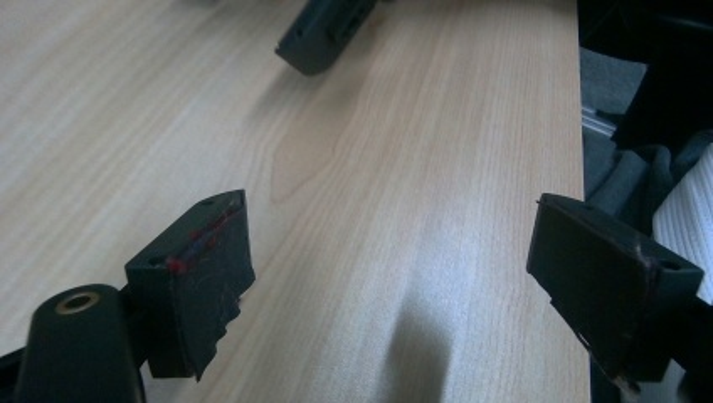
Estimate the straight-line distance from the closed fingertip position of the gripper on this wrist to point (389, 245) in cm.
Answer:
2.7

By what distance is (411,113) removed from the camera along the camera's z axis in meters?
0.178

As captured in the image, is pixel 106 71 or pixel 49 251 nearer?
pixel 49 251

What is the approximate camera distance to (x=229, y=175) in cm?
14.3

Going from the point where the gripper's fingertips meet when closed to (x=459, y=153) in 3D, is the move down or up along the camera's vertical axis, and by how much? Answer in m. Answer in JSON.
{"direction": "up", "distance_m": 0.030}

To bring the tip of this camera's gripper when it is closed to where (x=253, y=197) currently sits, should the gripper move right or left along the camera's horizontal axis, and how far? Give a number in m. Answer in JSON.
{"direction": "left", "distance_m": 0.049}

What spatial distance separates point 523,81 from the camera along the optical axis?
8.08 inches

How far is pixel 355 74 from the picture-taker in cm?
18.6

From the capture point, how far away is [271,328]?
116mm

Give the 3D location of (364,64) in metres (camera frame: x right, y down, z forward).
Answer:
(0.004, -0.072, 0.191)

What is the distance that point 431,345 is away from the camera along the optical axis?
122 millimetres

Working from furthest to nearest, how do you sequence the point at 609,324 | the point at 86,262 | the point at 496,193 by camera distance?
the point at 496,193 → the point at 86,262 → the point at 609,324

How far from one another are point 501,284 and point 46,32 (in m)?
0.227

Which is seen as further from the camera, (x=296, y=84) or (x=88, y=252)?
(x=296, y=84)

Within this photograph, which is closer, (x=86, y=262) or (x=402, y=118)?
(x=86, y=262)

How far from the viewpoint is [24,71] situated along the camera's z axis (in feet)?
0.501

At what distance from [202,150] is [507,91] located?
158 millimetres

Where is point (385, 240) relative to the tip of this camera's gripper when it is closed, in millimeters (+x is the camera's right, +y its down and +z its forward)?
(2, 7, 26)

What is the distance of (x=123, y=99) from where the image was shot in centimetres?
15.4

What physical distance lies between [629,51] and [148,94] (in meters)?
0.347

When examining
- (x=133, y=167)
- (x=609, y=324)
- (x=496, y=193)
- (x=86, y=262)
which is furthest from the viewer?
(x=496, y=193)

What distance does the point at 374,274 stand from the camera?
132 millimetres

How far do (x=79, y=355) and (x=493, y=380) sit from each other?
11.4 centimetres

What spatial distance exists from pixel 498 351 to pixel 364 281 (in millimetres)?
52

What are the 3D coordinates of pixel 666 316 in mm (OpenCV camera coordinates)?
(57, 21, 66)

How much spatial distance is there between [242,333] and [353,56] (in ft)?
0.482

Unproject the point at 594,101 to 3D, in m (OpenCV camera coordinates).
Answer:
(0.889, -0.376, 1.354)
